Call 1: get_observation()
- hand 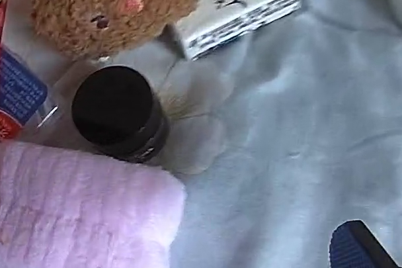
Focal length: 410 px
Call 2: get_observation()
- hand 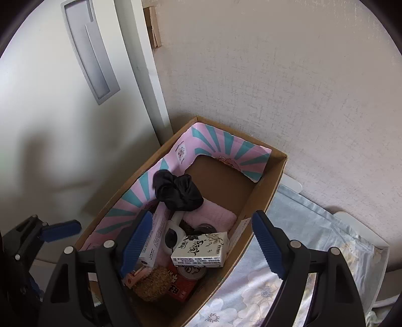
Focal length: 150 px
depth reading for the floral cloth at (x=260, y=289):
193 mm
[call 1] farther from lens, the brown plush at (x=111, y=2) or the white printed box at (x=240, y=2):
The white printed box
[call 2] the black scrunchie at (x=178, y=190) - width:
56 mm
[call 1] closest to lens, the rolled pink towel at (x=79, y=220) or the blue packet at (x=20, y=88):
The rolled pink towel
